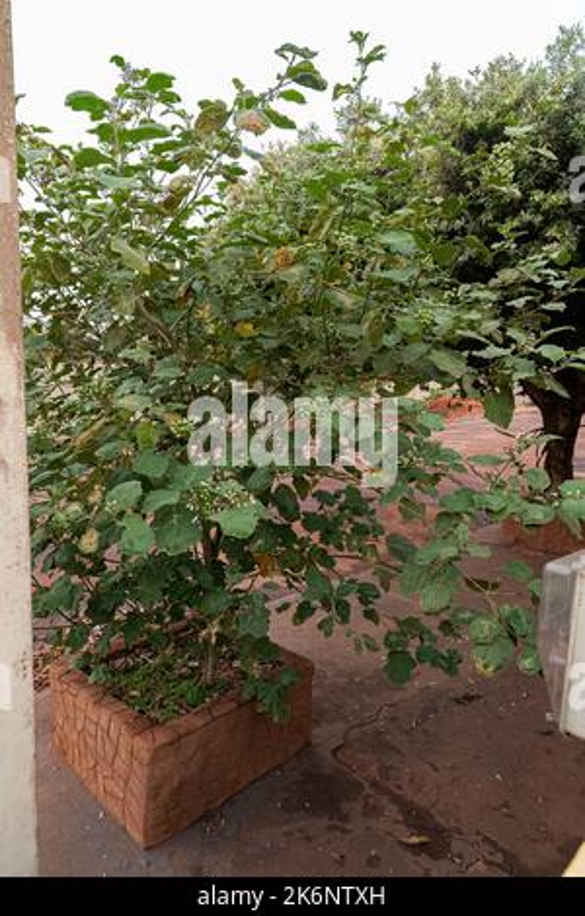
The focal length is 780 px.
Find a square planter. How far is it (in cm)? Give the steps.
Pixel: (172, 751)
Edge pixels: (63, 755), (309, 743)
Size in the image = sqrt((309 - 63)^2 + (755 - 743)^2) = 246 px
Physical size ≈ 84.7 cm
Depth = focal length * physical size / size in the image = 780 * 84.7 / 246 = 268.6 cm
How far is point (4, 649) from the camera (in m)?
1.523
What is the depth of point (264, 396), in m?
2.406
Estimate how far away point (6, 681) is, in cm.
152.2
